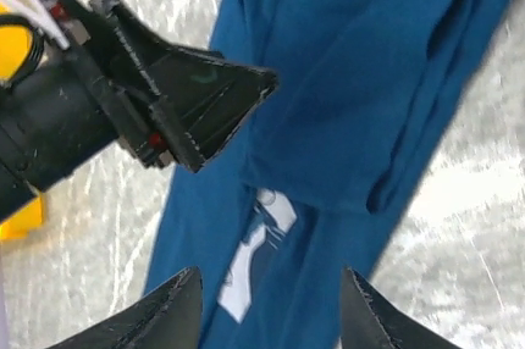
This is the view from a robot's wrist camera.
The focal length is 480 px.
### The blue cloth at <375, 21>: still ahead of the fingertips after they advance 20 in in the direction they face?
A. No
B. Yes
A

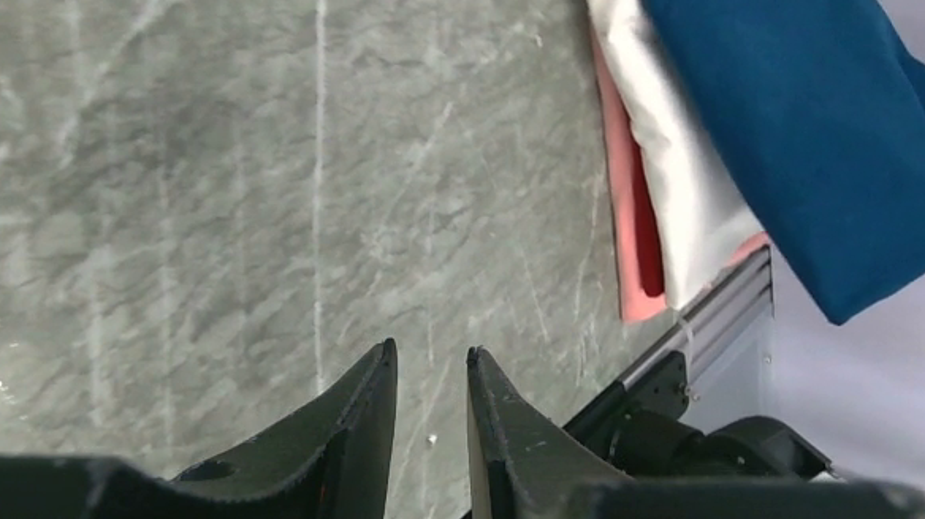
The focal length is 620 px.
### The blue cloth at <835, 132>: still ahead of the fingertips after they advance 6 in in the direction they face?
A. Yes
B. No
A

